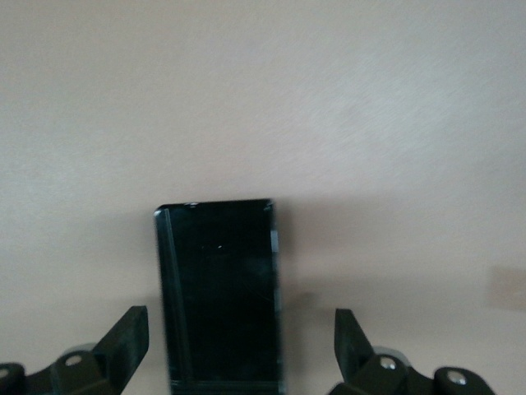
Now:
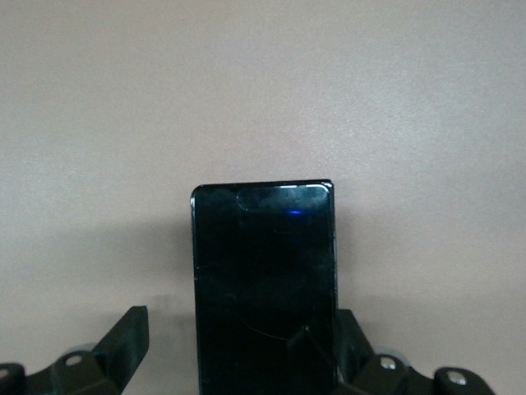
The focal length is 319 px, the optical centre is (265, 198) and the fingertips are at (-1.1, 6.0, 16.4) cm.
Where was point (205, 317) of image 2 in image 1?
[170, 315]
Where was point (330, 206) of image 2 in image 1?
[270, 221]
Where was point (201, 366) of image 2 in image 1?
[169, 355]
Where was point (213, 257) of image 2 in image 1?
[174, 266]
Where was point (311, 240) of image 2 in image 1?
[253, 251]
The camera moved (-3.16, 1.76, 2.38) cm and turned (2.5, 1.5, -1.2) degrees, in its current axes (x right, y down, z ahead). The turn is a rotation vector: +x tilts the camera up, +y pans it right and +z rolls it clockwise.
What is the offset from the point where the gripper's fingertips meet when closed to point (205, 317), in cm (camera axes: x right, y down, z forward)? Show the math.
Same point in image 1: (170, 315)
Lens distortion: small
Without the rotation = (170, 315) rotated by (-2.5, -1.5, 1.2) degrees = (156, 330)
Disparity in x = 156 − 205 = -49 px
Pixels from centre = 156 − 265 = -109 px
Depth = (focal length × move right − pixels from centre × move ahead) / disparity = (319 × (-3.16) − (-109) × 2.38) / (-49) = (-1008.04 − (-259.42)) / (-49) = -748.62 / (-49) = 15.3 cm
Right of the camera = (x − centre x) × depth / focal length = (205 − 265) × 15.3 / 319 = -2.9 cm
Down from the camera = (y − centre y) × depth / focal length = (317 − 198) × 15.3 / 319 = 5.7 cm
Offset = (right, down, depth) − fingertips = (-2.9, 5.7, 15.3) − (-1.1, 6.0, 16.4) = (-1.8, -0.3, -1.1) cm
Between the fingers? yes
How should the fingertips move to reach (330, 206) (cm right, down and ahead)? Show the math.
Same point in image 1: (270, 221)
Lens distortion: small
Without the rotation = (270, 221) rotated by (-2.5, -1.5, 1.2) degrees = (261, 235)
Disparity in x = 261 − 330 = -69 px
Pixels from centre = 261 − 265 = -4 px
Depth = (focal length × move right − pixels from centre × move ahead) / disparity = (319 × (-3.16) − (-4) × 2.38) / (-69) = (-1008.04 − (-9.52)) / (-69) = -998.52 / (-69) = 14.5 cm
Right of the camera = (x − centre x) × depth / focal length = (330 − 265) × 14.5 / 319 = 3.0 cm
Down from the camera = (y − centre y) × depth / focal length = (206 − 198) × 14.5 / 319 = 0.4 cm
Offset = (right, down, depth) − fingertips = (3.0, 0.4, 14.5) − (-1.1, 6.0, 16.4) = (4.1, -5.6, -1.9) cm
Between the fingers? no
